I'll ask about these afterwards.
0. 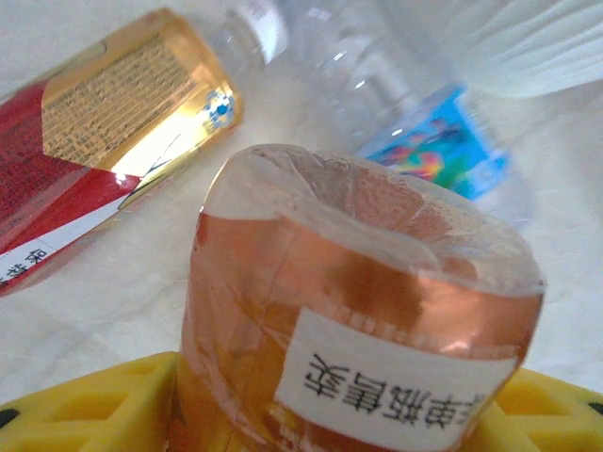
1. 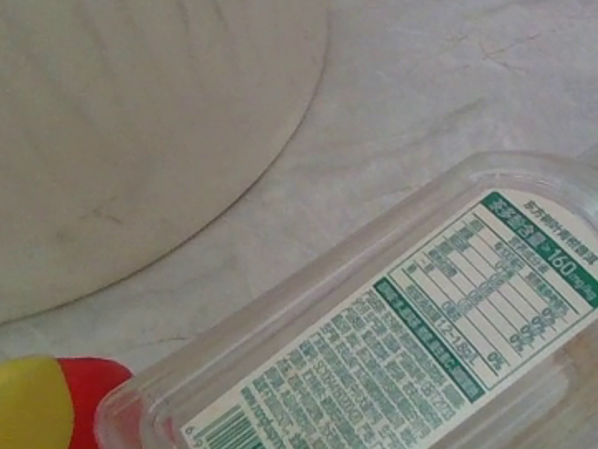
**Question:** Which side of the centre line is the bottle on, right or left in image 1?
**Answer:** right

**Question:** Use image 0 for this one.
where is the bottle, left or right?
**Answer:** left

